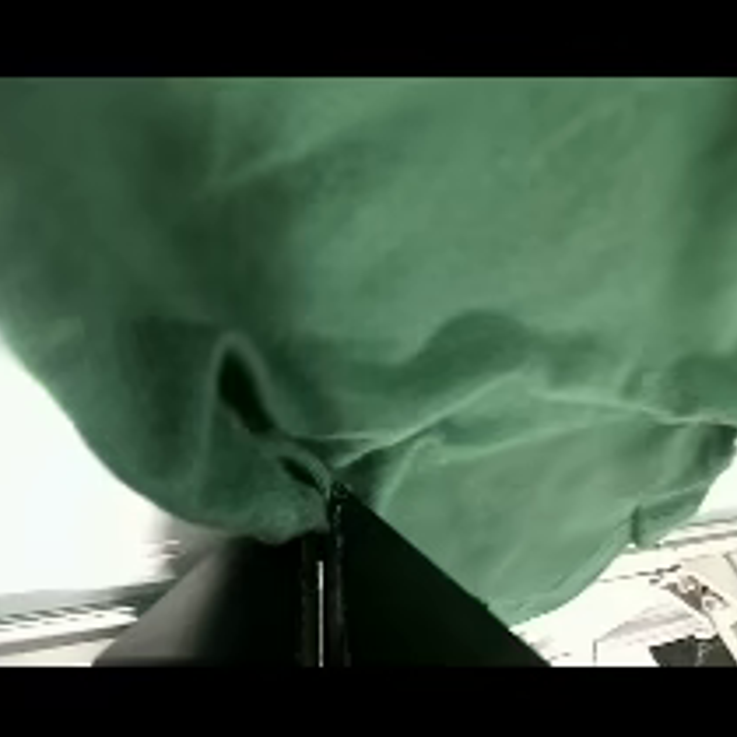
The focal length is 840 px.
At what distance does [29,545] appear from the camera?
6.85 inches

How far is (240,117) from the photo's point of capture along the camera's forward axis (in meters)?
0.10

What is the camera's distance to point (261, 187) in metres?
0.12

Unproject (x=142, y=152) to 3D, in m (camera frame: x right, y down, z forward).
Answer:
(-0.027, -0.026, 0.102)

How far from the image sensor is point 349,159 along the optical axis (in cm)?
11.8

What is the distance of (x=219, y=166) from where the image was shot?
0.358 feet

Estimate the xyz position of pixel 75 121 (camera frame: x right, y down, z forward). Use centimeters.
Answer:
(-3.3, -2.8, 9.5)

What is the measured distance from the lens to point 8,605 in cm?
19.2

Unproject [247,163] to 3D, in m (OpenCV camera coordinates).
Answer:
(-0.016, -0.027, 0.110)

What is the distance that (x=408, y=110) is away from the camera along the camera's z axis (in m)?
0.12

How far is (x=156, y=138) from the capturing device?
102mm

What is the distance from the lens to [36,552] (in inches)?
6.99

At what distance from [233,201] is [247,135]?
11 millimetres
